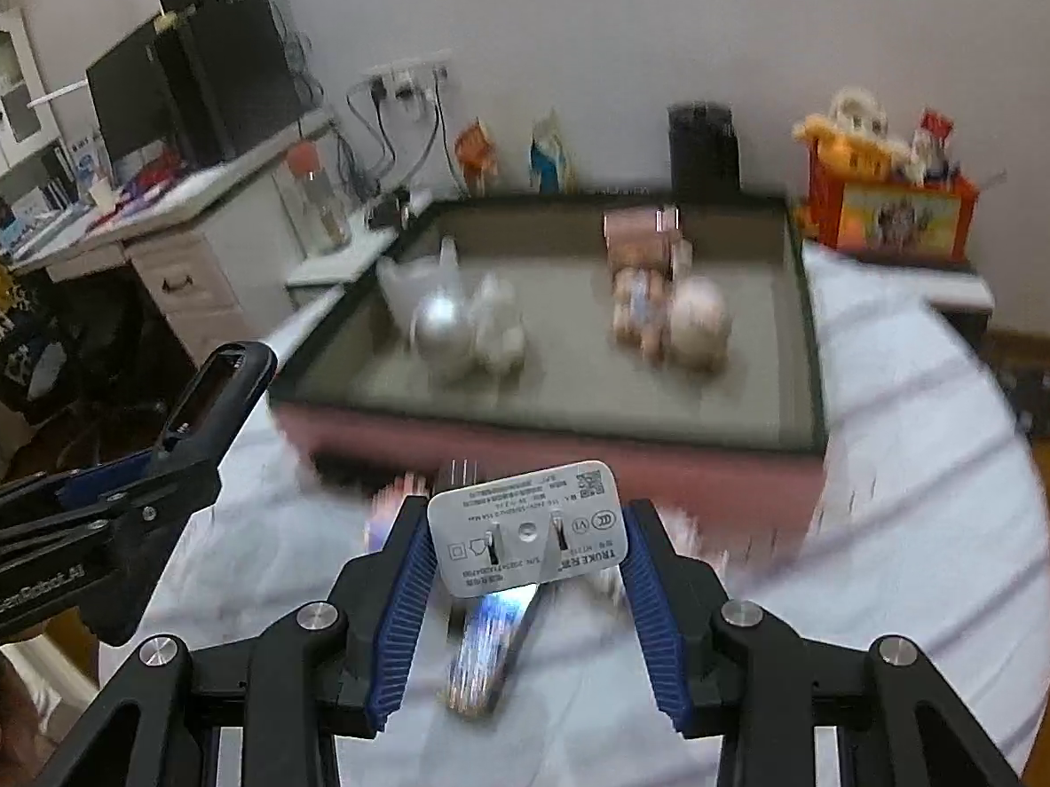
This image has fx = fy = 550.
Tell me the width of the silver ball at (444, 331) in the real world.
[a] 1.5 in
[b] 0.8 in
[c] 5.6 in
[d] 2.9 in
a
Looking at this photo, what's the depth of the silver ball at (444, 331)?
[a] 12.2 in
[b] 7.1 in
a
